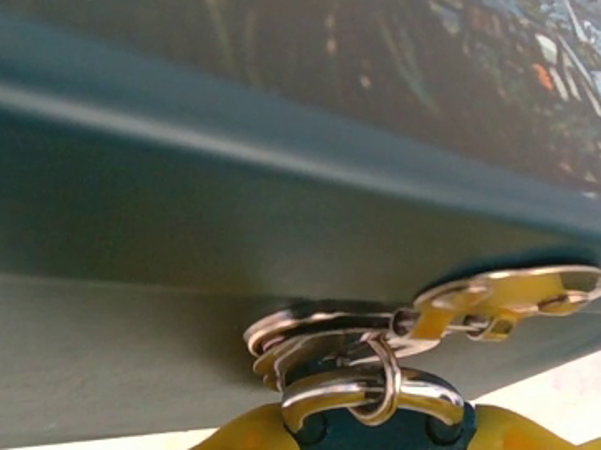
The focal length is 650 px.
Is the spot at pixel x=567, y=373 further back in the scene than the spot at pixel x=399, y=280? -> yep
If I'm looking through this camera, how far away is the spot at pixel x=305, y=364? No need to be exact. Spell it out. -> eighty-one millimetres
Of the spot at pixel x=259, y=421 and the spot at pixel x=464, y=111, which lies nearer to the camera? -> the spot at pixel x=464, y=111
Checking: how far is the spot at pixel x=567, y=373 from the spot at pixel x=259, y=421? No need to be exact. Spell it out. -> two hundred sixty-eight millimetres
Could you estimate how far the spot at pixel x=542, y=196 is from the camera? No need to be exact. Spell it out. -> sixty-one millimetres
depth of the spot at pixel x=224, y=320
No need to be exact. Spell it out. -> seventy-four millimetres
